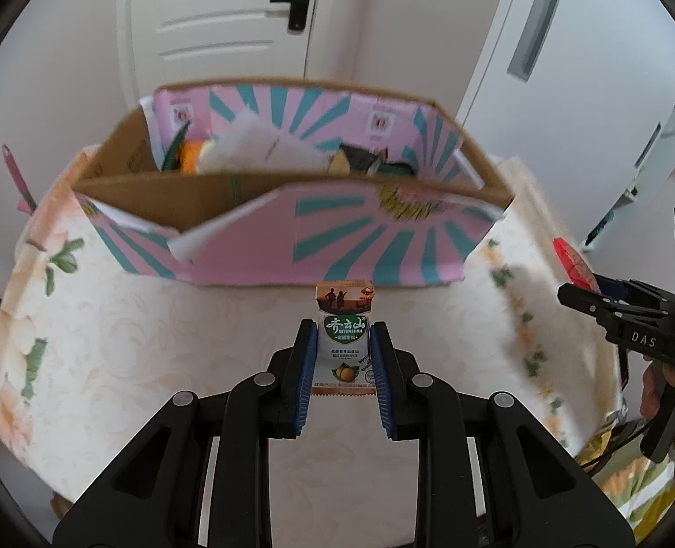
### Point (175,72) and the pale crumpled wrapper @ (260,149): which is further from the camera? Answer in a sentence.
It would be point (175,72).

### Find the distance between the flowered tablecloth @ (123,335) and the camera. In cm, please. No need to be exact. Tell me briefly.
Roughly 16cm from the viewpoint.

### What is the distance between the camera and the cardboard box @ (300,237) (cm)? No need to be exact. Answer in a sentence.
It's about 17cm away.

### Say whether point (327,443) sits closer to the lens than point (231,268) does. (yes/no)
Yes

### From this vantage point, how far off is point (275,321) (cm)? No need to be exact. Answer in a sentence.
Point (275,321) sits about 19cm away.

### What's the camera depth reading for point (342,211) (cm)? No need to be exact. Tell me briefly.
Maybe 16cm.

